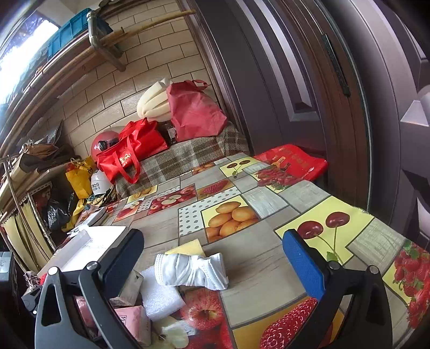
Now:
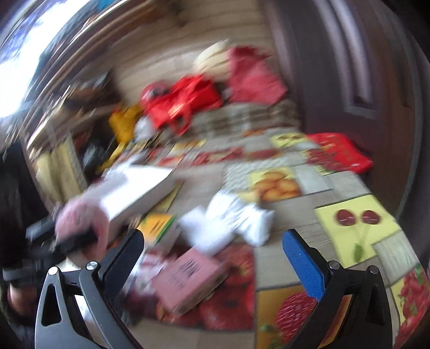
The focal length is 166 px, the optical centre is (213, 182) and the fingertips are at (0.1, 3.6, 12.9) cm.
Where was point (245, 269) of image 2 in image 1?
[214, 311]
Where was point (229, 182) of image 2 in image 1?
[184, 225]
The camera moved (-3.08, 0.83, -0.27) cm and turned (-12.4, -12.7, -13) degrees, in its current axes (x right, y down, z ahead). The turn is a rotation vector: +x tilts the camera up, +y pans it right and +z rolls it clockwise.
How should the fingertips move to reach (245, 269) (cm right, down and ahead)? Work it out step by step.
In image 1: (214, 311)
Lens distortion: too large to triangulate
Estimated depth ~ 17.3 cm
Right of the camera ~ 3.8 cm
Down from the camera ~ 10.3 cm
Offset = (right, down, depth) - fingertips = (3.8, 10.3, 17.3) - (0.1, 3.6, 12.9) = (3.7, 6.7, 4.4) cm
Between the fingers? no
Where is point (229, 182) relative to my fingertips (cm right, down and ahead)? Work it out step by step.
In image 1: (184, 225)
Lens distortion: too large to triangulate
Estimated depth ~ 36.9 cm
Right of the camera = (x - centre x) * depth / focal length = (229 - 213) * 36.9 / 166 = 3.6 cm
Down from the camera = (y - centre y) * depth / focal length = (182 - 182) * 36.9 / 166 = 0.0 cm
Offset = (right, down, depth) - fingertips = (3.6, 0.0, 36.9) - (0.1, 3.6, 12.9) = (3.5, -3.6, 24.0) cm
Between the fingers? no
